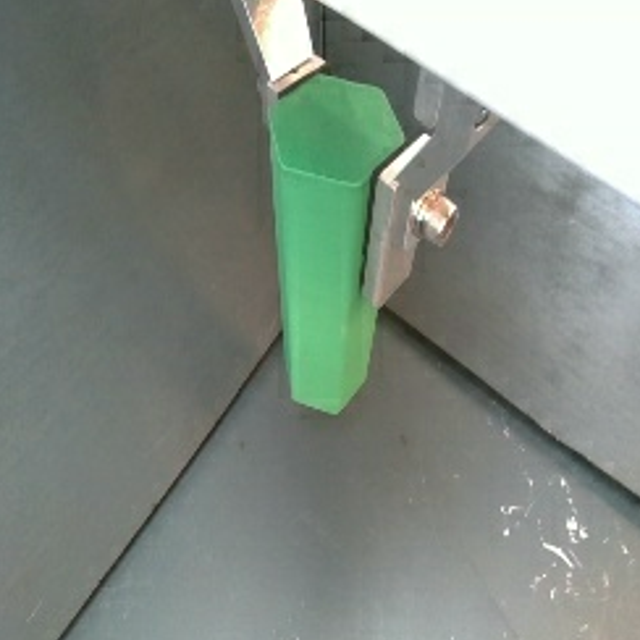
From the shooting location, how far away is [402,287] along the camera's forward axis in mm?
259

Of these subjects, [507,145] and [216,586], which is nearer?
[216,586]

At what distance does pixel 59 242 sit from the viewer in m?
0.183

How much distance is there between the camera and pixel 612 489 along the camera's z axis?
0.223 metres

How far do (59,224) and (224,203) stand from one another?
8.3 centimetres

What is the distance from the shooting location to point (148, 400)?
20.8cm

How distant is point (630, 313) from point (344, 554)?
171 mm

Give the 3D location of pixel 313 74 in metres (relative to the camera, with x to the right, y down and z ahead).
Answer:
(-0.002, -0.064, 0.141)

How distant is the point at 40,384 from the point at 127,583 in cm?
8.6

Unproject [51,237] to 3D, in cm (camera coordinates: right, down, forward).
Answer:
(-12.1, -2.8, 18.1)

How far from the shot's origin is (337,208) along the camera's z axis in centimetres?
12.2

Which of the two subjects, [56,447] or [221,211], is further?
[221,211]

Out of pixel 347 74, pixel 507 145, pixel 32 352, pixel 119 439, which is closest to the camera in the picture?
pixel 32 352

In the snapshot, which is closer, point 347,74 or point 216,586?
point 216,586

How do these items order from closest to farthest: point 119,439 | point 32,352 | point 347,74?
1. point 32,352
2. point 119,439
3. point 347,74

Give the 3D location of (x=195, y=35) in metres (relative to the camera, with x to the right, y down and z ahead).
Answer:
(-0.068, -0.116, 0.220)

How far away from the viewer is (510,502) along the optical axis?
22.0 cm

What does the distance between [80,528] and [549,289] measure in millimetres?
255

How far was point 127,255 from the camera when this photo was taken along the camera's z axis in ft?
0.659

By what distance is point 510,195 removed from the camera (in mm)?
229

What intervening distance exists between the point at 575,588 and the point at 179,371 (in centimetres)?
21.6

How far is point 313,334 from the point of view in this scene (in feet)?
0.538

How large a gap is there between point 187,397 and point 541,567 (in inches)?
7.63
